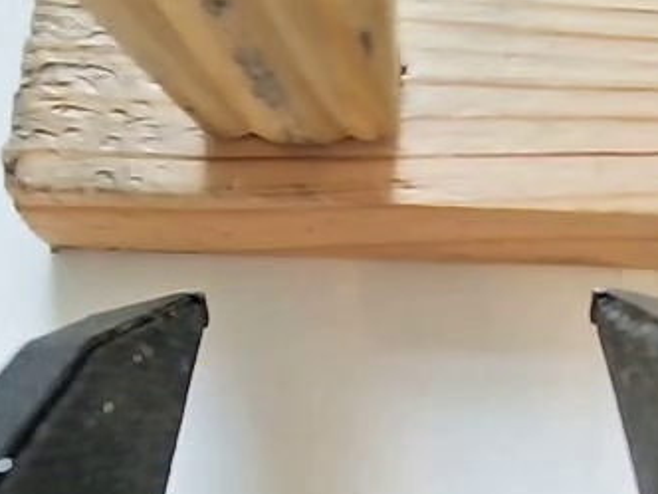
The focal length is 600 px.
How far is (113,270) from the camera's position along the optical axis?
13.0 centimetres

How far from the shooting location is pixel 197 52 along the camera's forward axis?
93 mm

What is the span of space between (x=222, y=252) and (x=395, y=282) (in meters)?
0.036

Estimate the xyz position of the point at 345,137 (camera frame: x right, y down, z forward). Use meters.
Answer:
(0.003, -0.021, 0.116)

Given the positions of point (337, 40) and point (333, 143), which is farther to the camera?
point (333, 143)

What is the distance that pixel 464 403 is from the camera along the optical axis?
0.117 metres

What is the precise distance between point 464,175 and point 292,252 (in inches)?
1.56

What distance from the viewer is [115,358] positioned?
0.257 ft

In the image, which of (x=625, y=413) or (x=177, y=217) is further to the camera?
(x=177, y=217)

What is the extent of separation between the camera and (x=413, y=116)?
119mm

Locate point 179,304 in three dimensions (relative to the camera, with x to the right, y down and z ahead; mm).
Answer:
(-23, 9, 98)

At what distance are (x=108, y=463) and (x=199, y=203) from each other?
52 mm

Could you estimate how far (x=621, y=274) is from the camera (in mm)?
130

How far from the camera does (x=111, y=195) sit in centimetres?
11.5

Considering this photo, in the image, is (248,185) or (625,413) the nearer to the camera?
(625,413)

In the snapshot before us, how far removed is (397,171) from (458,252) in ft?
0.080

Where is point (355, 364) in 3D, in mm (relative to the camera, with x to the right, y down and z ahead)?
(5, 24, 121)

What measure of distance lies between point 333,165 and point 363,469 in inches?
2.28

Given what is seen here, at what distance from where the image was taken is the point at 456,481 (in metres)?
0.112

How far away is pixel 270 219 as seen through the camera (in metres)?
0.118

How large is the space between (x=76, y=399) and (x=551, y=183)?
8.8 cm
